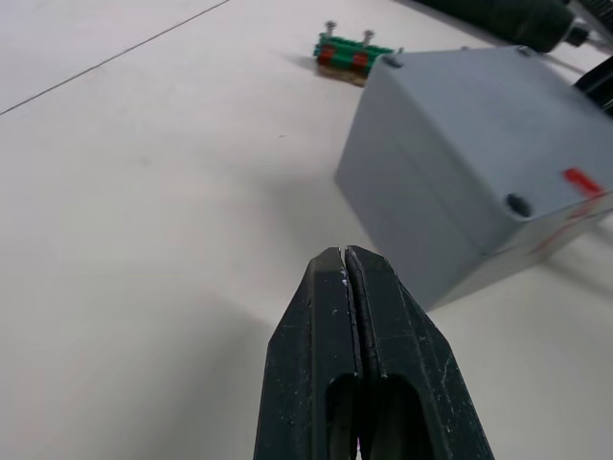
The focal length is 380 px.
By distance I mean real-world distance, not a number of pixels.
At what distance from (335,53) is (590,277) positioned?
0.173 meters

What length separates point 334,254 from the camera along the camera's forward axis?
91 millimetres

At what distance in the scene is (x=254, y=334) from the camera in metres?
0.124

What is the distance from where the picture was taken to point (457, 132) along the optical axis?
11.6cm

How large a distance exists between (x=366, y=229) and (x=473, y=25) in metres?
0.249

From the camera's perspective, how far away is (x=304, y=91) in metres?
0.213

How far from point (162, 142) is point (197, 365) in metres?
0.103

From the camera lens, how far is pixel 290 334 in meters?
0.064

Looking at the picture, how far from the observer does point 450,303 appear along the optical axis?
0.482 ft

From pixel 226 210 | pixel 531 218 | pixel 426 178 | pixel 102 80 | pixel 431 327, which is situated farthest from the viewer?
pixel 102 80

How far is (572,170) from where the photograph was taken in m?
0.118

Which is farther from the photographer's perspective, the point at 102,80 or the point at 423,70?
the point at 102,80

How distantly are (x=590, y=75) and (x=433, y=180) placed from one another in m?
0.120

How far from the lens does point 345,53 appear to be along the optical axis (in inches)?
8.51

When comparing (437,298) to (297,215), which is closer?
(437,298)

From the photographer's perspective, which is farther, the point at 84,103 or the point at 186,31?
the point at 186,31

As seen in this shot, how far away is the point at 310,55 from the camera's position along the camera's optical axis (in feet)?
0.773

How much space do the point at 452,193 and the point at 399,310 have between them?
61mm

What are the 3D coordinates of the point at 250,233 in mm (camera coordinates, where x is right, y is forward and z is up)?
(-22, 150, -2)

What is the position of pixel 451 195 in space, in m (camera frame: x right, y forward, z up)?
(0.044, 0.114, 0.010)

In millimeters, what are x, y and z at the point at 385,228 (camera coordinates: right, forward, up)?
(31, 145, 0)

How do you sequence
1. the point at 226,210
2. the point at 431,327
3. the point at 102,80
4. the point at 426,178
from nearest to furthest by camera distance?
1. the point at 431,327
2. the point at 426,178
3. the point at 226,210
4. the point at 102,80

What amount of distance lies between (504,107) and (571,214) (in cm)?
4.2
